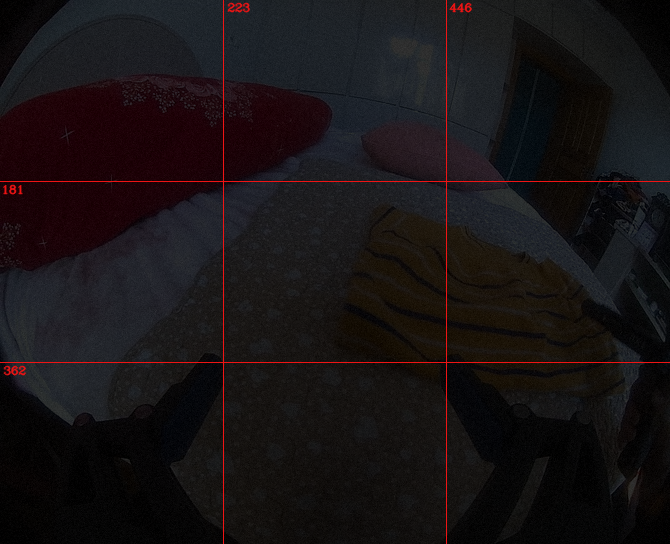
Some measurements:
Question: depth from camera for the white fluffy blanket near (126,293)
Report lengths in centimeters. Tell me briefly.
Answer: 21 cm, roughly.

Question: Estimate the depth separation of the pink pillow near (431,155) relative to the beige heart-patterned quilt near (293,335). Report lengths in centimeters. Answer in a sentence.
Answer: I'd say 37 cm.

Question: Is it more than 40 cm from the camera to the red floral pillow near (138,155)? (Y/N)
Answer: N

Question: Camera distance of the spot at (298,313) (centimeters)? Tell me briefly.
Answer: Depth: 23 cm.

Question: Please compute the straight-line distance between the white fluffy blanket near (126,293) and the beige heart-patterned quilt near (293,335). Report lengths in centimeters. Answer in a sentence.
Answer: It comes to 19 cm.

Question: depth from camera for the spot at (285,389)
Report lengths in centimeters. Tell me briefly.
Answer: 17 cm from the camera.

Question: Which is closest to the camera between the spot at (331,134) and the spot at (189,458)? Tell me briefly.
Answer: Going with the spot at (189,458).

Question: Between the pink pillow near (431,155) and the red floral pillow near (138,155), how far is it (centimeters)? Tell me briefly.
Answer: Close to 63 cm.

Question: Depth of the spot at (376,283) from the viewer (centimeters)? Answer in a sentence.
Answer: Its depth is about 23 cm.

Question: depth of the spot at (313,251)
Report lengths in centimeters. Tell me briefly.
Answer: Estimated at 31 cm.

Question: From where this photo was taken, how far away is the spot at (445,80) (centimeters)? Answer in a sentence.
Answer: That's 148 cm.

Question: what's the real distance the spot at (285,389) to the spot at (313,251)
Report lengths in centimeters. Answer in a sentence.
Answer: They're about 18 cm apart.

